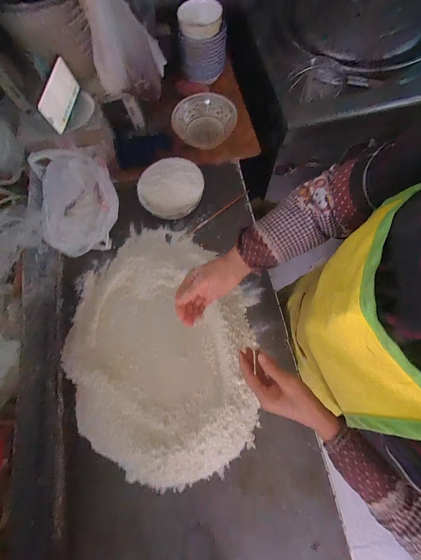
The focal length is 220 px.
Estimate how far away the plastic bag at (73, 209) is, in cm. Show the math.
Edge pixels: (73, 148), (73, 257)
Real size ≈ 30.3 cm
Size in pixels = 257 − 148 = 109 px
Depth = focal length × real size ÷ size in pixels = 220 × 30.3 ÷ 109 = 61.2 cm
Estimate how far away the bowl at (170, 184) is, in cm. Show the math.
Edge pixels: (136, 187), (204, 187)
Real size ≈ 19.9 cm
Size in pixels = 204 − 136 = 68 px
Depth = focal length × real size ÷ size in pixels = 220 × 19.9 ÷ 68 = 64.4 cm
